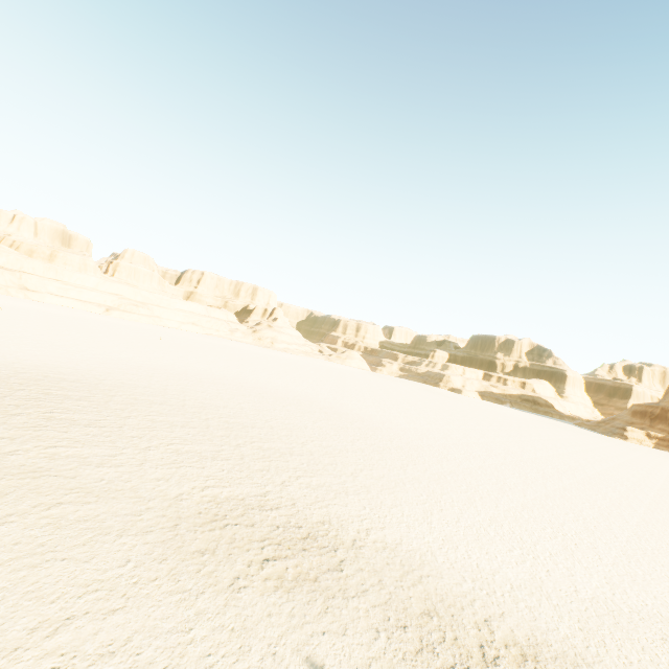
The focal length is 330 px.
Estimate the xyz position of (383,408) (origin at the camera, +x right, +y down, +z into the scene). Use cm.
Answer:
(527, 799, 3628)

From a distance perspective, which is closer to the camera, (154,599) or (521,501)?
(154,599)

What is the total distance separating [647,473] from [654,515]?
2108cm

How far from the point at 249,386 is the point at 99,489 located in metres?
21.3

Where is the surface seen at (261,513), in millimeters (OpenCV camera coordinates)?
(-2138, 5276, 9844)

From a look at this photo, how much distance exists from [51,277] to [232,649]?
91.9 metres

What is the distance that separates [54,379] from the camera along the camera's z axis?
59.8ft

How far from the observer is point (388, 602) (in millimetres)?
7465

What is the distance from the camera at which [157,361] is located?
32.1m

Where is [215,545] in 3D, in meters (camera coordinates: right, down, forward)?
(-2.84, 5.04, 8.01)

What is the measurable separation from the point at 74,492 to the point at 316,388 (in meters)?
31.1

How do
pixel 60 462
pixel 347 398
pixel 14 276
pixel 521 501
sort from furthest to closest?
pixel 14 276 > pixel 347 398 > pixel 521 501 > pixel 60 462

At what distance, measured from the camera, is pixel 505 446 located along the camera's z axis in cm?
3041

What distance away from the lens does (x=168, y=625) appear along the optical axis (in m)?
5.70

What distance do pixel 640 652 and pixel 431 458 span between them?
12725 mm

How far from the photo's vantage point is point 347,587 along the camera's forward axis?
25.0ft

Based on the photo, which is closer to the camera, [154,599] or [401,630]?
[154,599]

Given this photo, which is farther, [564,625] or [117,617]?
[564,625]

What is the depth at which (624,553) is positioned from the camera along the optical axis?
518 inches

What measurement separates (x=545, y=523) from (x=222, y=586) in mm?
13918

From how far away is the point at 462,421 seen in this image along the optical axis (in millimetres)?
40531

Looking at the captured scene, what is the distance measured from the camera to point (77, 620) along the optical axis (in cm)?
543

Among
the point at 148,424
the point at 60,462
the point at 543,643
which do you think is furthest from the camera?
the point at 148,424
